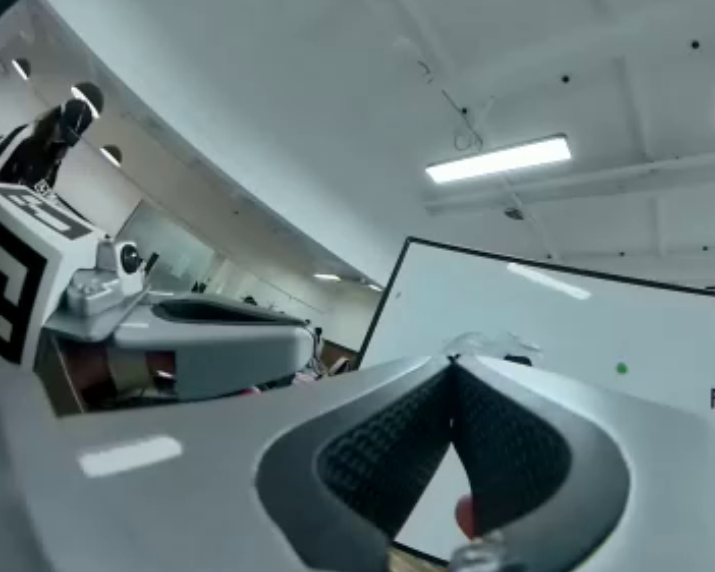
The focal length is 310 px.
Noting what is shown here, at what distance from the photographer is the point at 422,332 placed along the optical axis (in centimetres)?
94.1

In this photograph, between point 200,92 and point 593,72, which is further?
point 200,92

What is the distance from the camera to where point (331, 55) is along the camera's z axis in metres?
2.583

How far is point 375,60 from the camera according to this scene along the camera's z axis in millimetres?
2407

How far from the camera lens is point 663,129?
1.527 m

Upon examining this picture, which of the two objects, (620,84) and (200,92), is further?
(200,92)

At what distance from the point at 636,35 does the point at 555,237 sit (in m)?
2.800

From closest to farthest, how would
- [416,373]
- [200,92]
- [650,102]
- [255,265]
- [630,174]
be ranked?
1. [416,373]
2. [650,102]
3. [630,174]
4. [200,92]
5. [255,265]

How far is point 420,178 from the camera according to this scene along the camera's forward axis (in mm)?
3717

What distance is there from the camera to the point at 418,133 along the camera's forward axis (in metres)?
3.015

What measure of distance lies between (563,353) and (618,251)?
147.32 inches

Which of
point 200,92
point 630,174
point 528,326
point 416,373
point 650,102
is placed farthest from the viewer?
point 200,92

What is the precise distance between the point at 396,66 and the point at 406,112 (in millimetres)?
538

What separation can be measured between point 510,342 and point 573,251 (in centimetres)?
382.1

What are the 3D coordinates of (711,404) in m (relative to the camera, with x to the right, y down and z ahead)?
(0.885, 0.409, 0.485)

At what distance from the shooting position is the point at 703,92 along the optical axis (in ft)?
3.379

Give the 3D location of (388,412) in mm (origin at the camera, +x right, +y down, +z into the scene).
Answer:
(7, 33, 81)

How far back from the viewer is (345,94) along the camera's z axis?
298.7 centimetres

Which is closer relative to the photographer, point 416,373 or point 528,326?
point 416,373

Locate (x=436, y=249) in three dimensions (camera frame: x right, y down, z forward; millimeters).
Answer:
(267, -120, 1024)

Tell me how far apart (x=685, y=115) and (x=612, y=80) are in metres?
0.756

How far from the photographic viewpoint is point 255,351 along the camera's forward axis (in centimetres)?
16.4

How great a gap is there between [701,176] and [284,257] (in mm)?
6428
